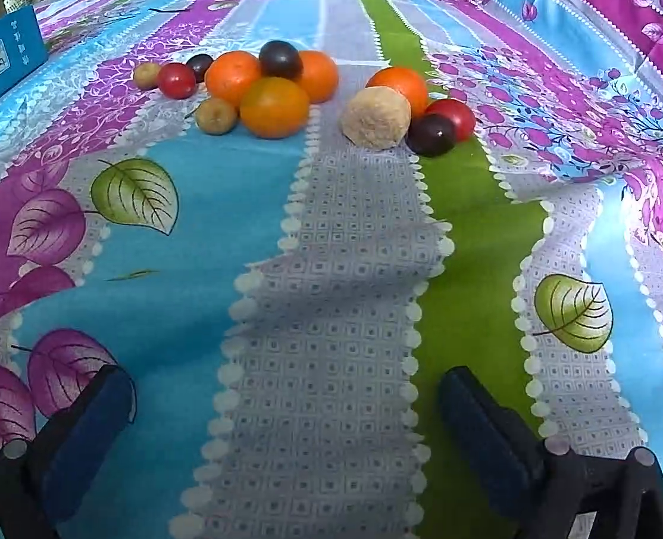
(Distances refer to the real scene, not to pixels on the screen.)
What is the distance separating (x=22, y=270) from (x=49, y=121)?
0.486 ft

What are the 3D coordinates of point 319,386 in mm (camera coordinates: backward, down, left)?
(-99, 33, 3)

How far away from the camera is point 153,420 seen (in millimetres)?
87

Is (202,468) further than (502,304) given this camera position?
No

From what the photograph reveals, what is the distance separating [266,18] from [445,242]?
383 millimetres

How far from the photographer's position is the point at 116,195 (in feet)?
0.451

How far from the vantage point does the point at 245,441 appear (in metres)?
0.086

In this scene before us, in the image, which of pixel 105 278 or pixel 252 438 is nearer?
pixel 252 438

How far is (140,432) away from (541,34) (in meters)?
0.674

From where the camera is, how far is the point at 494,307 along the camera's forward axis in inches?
4.97

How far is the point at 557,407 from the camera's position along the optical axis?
0.099 m

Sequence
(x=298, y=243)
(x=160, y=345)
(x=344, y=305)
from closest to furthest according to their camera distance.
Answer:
1. (x=160, y=345)
2. (x=344, y=305)
3. (x=298, y=243)

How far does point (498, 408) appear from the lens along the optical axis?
81 mm

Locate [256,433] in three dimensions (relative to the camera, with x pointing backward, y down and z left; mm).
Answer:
(-88, 43, 19)

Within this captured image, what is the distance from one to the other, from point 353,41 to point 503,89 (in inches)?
5.71

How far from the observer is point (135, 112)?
202mm

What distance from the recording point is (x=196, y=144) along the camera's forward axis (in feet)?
0.582

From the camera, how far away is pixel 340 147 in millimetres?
185

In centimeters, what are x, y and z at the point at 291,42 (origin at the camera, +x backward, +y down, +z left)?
(-29.0, -20.9, 3.1)

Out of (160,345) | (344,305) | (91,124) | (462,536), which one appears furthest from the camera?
(91,124)

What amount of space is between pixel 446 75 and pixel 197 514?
0.324m

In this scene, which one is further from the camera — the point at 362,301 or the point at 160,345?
the point at 362,301

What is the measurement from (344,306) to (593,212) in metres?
0.130
